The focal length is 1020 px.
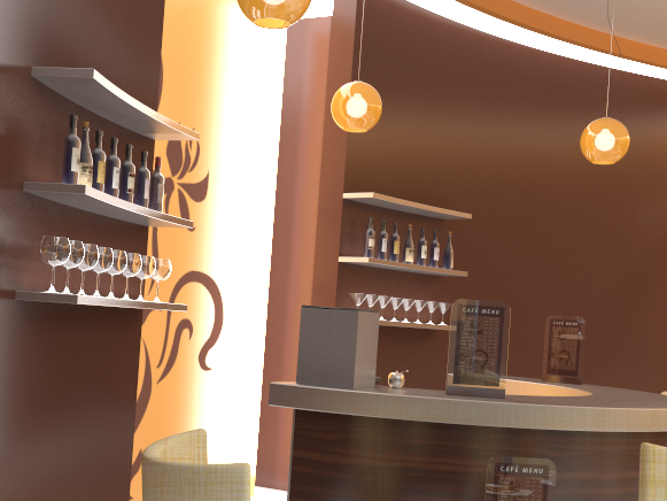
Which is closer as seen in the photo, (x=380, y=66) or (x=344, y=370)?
(x=344, y=370)

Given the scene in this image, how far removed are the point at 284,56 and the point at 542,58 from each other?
2.39 meters

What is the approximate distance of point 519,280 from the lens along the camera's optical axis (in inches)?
344

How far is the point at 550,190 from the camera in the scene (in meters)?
8.98

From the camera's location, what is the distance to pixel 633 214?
9.48m

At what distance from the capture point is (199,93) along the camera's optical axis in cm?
691

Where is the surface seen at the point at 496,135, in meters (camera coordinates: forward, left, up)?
(8.58, -1.33, 0.94)

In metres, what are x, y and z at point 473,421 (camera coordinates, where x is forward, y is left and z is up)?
(4.14, -0.56, -0.69)

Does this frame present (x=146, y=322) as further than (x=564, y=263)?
No

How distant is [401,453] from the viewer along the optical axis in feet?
13.7

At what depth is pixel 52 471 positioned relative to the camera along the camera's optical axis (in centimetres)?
430

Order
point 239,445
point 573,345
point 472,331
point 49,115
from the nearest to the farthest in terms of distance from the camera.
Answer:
1. point 49,115
2. point 472,331
3. point 573,345
4. point 239,445

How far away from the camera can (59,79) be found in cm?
395

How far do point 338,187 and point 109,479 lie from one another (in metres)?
3.02

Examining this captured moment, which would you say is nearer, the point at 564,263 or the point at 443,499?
the point at 443,499

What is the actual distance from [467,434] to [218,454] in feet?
11.2

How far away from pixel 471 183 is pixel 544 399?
3.98 meters

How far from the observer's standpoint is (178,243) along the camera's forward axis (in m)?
6.74

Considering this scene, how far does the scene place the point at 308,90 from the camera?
8.28m

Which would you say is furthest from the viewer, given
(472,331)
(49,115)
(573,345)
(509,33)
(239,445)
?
(509,33)

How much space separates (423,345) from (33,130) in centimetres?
459

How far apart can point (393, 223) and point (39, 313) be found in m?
3.97

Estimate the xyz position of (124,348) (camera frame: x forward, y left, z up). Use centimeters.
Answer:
(499, 104, -49)
